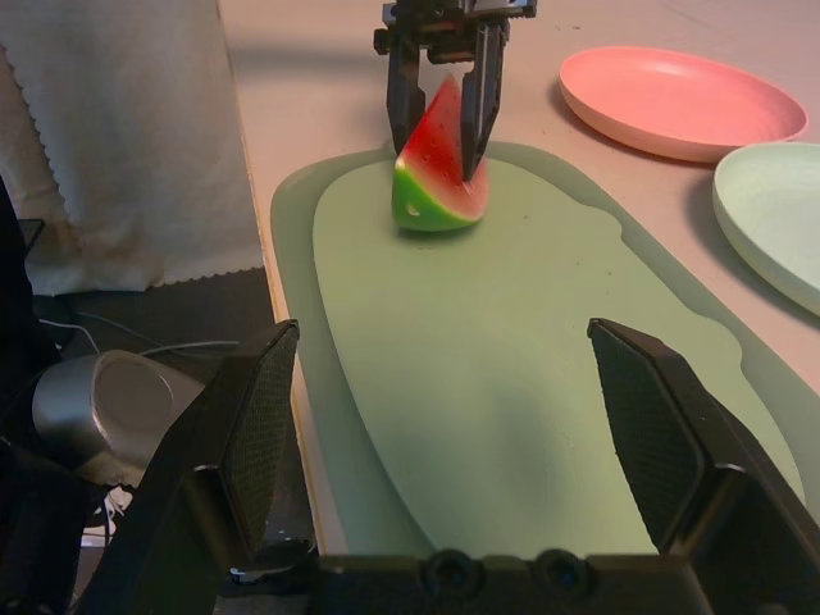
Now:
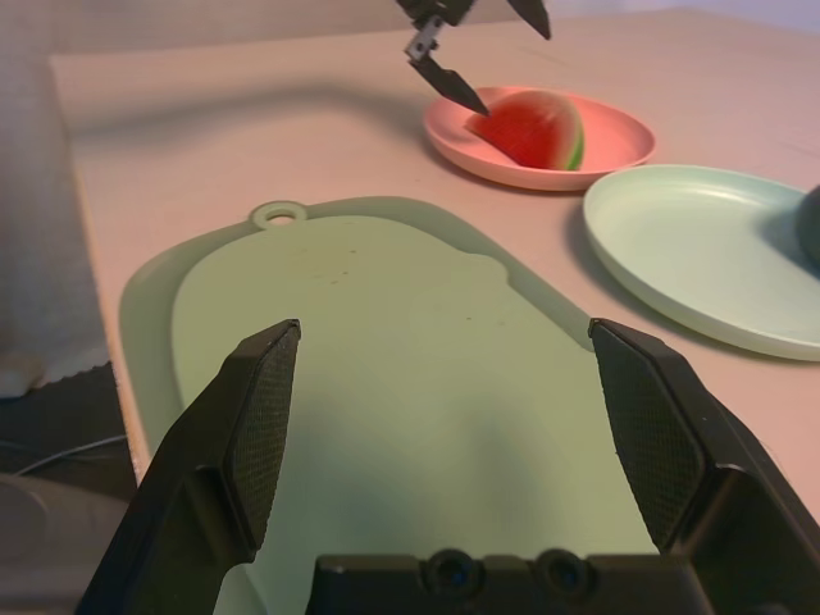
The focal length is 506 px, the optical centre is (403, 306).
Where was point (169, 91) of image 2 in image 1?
[317, 22]
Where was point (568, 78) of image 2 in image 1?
[718, 46]
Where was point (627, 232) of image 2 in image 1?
[754, 208]
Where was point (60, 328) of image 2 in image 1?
[181, 237]
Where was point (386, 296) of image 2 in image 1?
[502, 232]
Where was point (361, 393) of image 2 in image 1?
[472, 310]
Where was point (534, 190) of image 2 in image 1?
[662, 156]
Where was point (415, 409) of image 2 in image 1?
[519, 331]
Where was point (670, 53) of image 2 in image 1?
out of view
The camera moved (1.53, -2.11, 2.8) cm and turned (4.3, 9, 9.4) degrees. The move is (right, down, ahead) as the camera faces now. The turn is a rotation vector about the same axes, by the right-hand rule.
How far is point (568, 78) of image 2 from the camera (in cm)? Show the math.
Same point in image 1: (718, 46)
Lens distortion: small
Corrected for the turn = (718, 46) rotated by (-4.3, -9, -9.4) degrees = (571, 72)
Shift in y = 72 - 78 = -6 px, too small to triangulate
Estimated depth ≈ 59.9 cm
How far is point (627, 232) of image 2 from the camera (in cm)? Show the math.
Same point in image 1: (754, 208)
Lens distortion: small
Corrected for the turn = (754, 208) rotated by (-4.3, -9, -9.4) degrees = (628, 209)
Shift in y = 209 - 232 = -23 px
Pixels from centre = 209 - 306 = -97 px
Depth = (focal length * move down - pixels from centre * move ahead) / shift = (506 * (-2.11) - (-97) * 2.8) / (-23) = (-1067.66 - (-271.6)) / (-23) = -796.06 / (-23) = 34.6 cm
